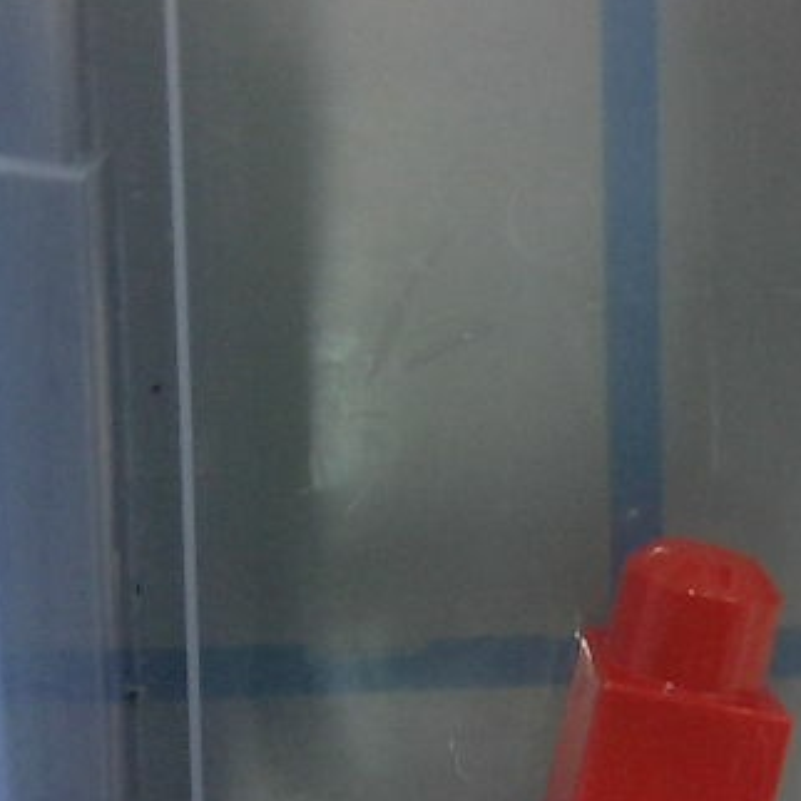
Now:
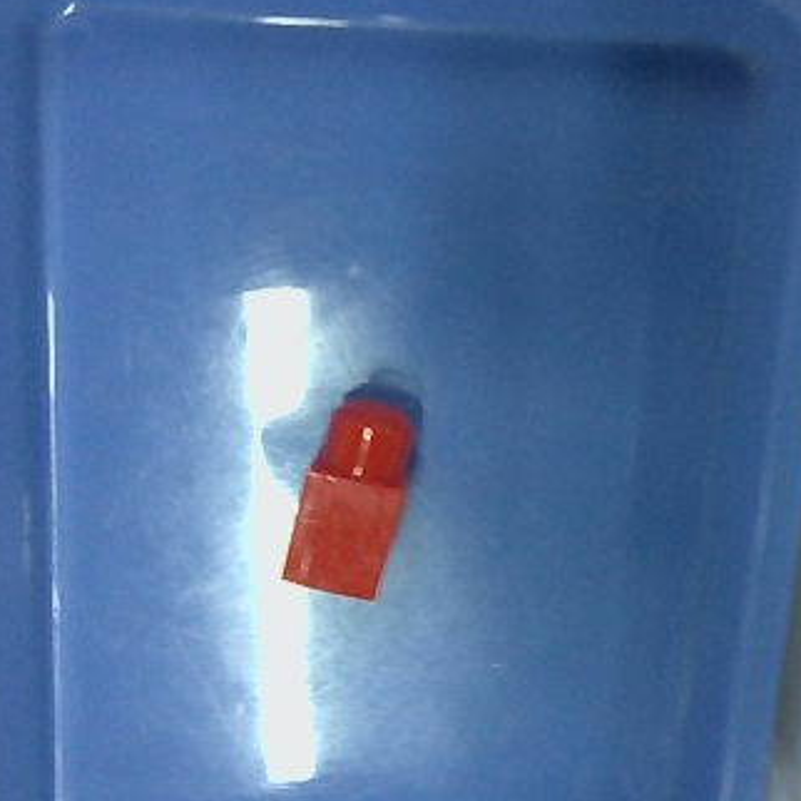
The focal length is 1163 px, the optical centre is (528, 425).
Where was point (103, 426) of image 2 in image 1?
out of view
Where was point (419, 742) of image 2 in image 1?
out of view
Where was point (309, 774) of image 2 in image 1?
out of view
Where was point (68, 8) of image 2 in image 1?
out of view
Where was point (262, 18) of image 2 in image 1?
out of view
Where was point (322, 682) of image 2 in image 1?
out of view
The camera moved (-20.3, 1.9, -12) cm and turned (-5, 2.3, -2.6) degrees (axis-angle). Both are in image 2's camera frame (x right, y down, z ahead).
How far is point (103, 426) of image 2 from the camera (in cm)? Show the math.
Match in image 1: out of view, so can't triangulate
Depth by eye ≈ 34.8 cm
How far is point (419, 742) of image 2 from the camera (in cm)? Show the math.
Match in image 1: out of view, so can't triangulate
Depth by eye ≈ 38.0 cm
